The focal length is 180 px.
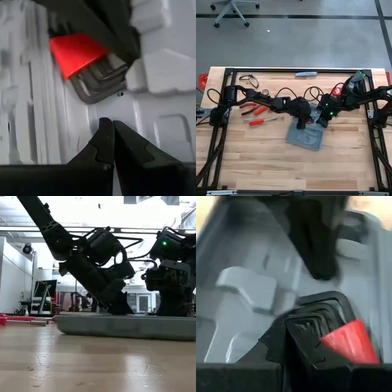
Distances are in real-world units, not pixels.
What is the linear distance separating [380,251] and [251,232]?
0.104 metres

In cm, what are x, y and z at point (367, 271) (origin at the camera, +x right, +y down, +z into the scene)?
(5.2, -1.6, 13.8)

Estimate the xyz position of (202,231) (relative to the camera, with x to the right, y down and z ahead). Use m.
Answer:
(-0.073, -0.050, 0.130)

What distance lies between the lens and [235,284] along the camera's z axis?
112 mm

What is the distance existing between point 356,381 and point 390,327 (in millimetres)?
92

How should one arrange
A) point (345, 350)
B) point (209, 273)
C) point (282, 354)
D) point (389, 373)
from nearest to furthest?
point (389, 373), point (282, 354), point (345, 350), point (209, 273)

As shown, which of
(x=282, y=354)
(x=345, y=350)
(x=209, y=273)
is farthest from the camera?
(x=209, y=273)

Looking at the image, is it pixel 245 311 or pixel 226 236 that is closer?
pixel 245 311

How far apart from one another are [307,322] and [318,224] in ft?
0.191

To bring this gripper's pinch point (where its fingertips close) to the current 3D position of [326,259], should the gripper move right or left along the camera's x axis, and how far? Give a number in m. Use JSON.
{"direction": "right", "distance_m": 0.028}

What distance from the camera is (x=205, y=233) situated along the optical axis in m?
0.132

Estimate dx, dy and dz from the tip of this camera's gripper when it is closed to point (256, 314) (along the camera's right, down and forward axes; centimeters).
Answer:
(-1.7, -0.6, 0.4)

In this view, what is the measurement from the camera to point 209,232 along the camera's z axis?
135 mm

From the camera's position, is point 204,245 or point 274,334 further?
point 204,245

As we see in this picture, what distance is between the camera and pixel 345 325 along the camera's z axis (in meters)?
0.106

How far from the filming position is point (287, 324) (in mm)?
96

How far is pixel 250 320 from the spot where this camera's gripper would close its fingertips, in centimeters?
2.2

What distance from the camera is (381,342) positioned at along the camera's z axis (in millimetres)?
113

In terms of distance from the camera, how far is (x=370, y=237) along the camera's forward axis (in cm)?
15.1

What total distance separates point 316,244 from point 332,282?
0.034 metres

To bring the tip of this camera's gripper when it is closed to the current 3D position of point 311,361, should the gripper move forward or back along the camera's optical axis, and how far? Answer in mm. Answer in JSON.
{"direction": "back", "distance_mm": 49}

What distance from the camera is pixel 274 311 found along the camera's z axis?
11.3 centimetres

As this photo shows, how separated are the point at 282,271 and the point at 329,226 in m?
0.047

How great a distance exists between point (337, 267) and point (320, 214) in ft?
0.152

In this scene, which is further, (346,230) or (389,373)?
(346,230)

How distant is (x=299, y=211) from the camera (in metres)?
0.102

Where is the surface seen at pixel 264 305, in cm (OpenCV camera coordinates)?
(-1.9, 0.7, 11.0)
